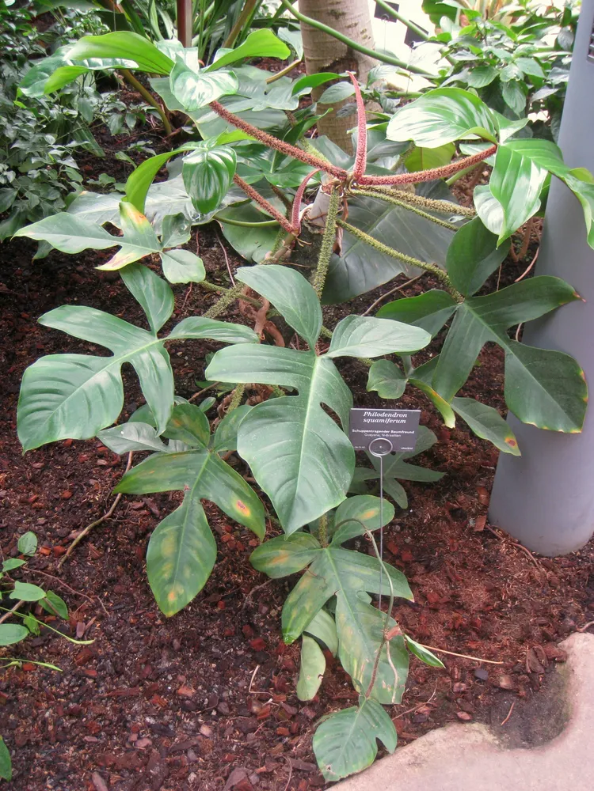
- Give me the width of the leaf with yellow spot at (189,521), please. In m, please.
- 0.20 m
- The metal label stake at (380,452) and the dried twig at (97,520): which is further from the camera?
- the dried twig
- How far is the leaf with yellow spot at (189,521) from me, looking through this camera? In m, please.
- 1.17 m
